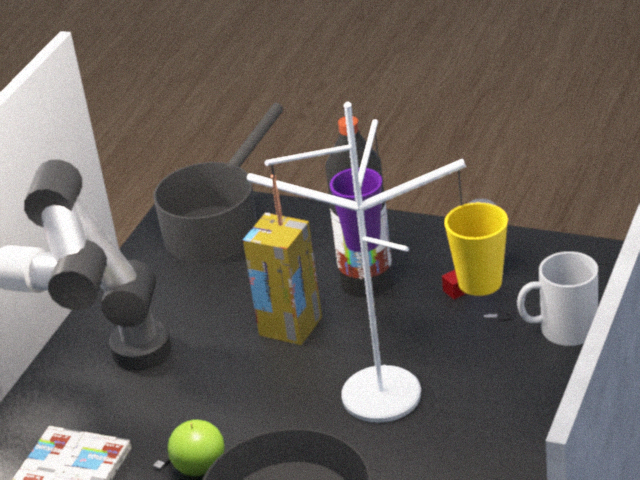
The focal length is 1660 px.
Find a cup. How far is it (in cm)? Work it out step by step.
Pixel: (477, 246)
Opposite edges: (476, 203), (476, 295)
Span in the image = 295 - 203 = 92 px
True span ≈ 12.8 cm
Depth = focal length × true span / span in the image = 1660 × 12.8 / 92 = 231.0 cm
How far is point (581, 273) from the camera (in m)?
2.57
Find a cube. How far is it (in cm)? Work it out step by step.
Pixel: (452, 285)
Opposite edges: (446, 274), (457, 297)
Span in the image = √((457 - 446)² + (297 - 274)²) = 25 px
True span ≈ 4.0 cm
Depth = focal length × true span / span in the image = 1660 × 4.0 / 25 = 265.6 cm
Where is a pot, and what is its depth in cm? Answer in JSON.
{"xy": [208, 199], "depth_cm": 295.4}
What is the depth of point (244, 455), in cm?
239.5
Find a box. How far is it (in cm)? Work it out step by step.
Pixel: (283, 278)
Opposite edges: (273, 215), (291, 342)
Span in the image = √((291 - 273)² + (342 - 215)²) = 128 px
True span ≈ 20.7 cm
Depth = focal length × true span / span in the image = 1660 × 20.7 / 128 = 268.5 cm
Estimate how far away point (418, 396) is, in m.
2.48
